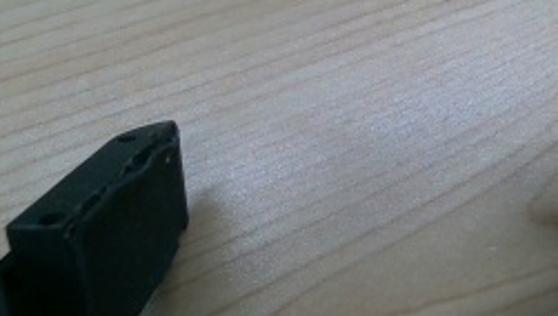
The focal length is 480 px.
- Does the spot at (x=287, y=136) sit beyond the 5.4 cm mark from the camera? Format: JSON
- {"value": true}
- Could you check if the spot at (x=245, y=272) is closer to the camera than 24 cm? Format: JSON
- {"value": true}
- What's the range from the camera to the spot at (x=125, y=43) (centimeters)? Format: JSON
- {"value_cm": 12.7}
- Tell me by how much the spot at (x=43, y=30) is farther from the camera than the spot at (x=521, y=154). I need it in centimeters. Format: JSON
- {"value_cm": 2.7}
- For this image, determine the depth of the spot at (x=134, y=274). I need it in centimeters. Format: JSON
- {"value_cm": 7.7}
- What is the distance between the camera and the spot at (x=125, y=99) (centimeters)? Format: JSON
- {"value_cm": 12.0}
